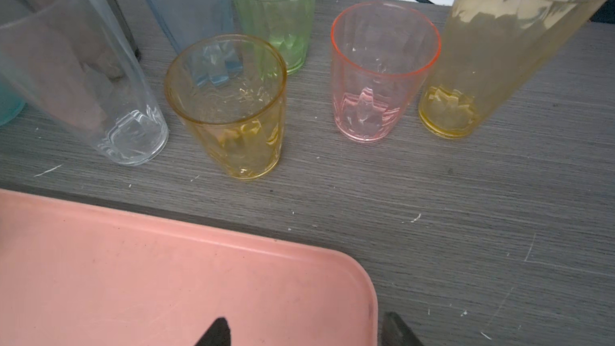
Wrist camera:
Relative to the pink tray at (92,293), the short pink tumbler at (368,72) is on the right in the image.
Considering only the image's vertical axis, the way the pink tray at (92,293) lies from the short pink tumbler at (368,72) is down.
